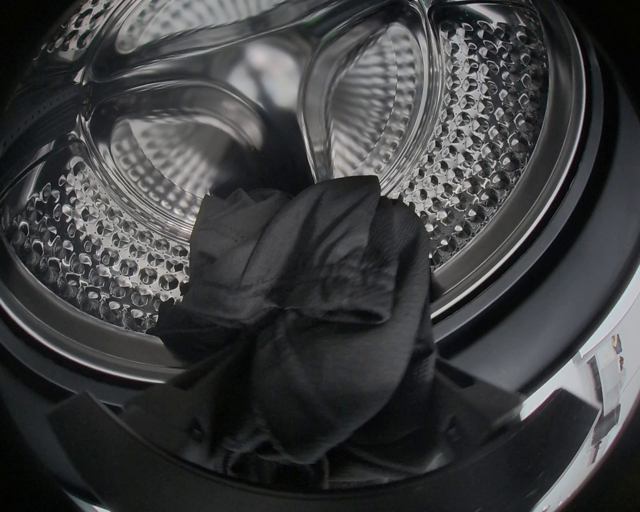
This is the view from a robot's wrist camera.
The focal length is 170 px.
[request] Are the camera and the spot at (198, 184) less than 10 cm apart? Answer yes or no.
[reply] No.
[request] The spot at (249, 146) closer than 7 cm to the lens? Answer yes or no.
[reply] No.
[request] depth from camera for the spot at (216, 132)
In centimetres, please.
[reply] About 15.3 cm.
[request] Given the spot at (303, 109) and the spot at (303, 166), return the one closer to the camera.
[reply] The spot at (303, 109).
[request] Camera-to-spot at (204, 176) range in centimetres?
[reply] About 20.0 cm.
